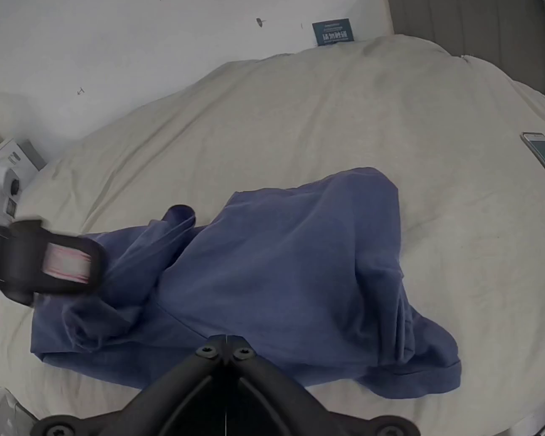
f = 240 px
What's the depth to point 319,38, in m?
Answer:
About 0.888 m from the camera.
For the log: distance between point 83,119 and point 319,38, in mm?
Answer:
Just about 1319 mm.
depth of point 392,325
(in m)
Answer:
About 0.113 m from the camera.
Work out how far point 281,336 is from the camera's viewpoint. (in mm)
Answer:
About 130 mm from the camera.
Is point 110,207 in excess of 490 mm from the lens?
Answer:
No
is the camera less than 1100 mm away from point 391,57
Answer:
Yes
